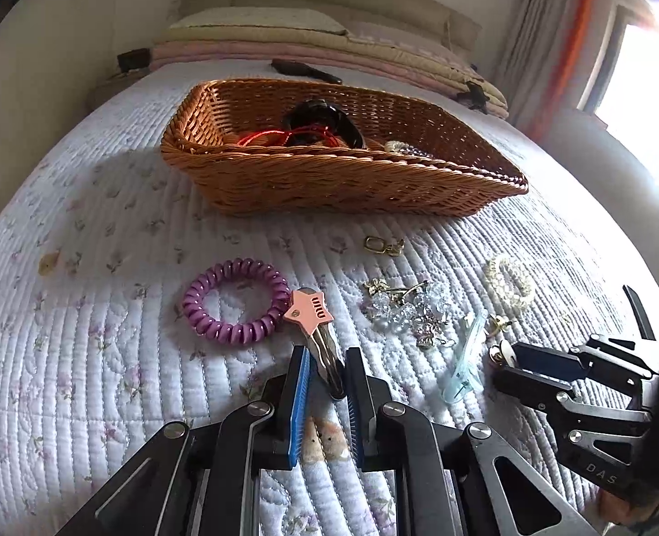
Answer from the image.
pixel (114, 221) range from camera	6.1 inches.
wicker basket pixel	(335, 171)
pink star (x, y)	(310, 312)
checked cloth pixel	Not visible.
